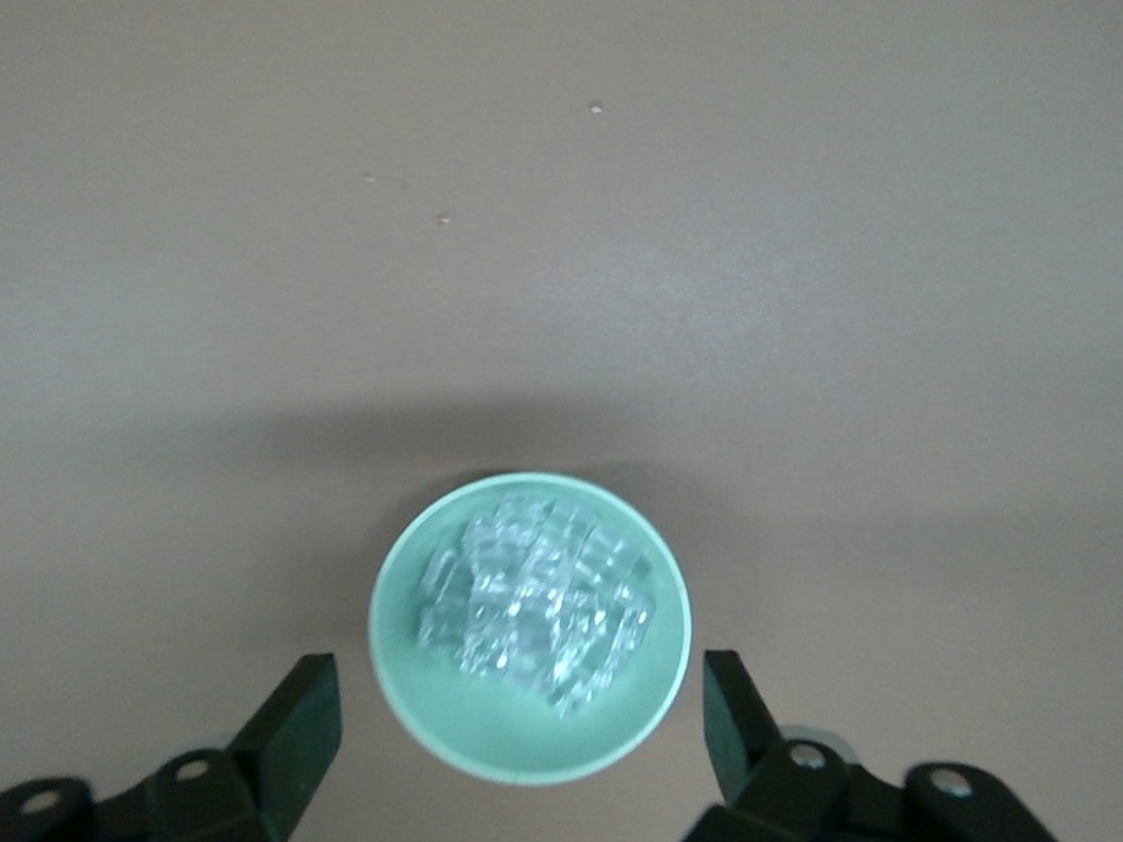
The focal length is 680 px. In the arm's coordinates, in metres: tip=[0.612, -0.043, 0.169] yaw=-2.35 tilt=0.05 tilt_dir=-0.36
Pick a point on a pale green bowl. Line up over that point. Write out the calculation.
Pale green bowl: at (529, 627)
Going straight down, the gripper lands at: (545, 533)
Gap right in the image ≈ -0.009 m
Gap up in the image ≈ -0.045 m
Image right, in the arm's axes = (cos(yaw), sin(yaw)) = (cos(-2.35), sin(-2.35)) = (-0.703, -0.711)
Image up, in the arm's axes = (-sin(yaw), cos(yaw)) = (0.711, -0.703)
Move = gap right · image right + gap up · image up = -0.009 · (-0.703, -0.711) + (-0.045) · (0.711, -0.703) = (-0.026, 0.038) m
Target = tip + move = (0.612, -0.043) + (-0.026, 0.038) = (0.586, -0.005) m
Distance to move = √((-0.026)² + 0.038²) = 0.046 m
Already lined up (within 0.02 m)? 0.046 ≥ 0.02, so no
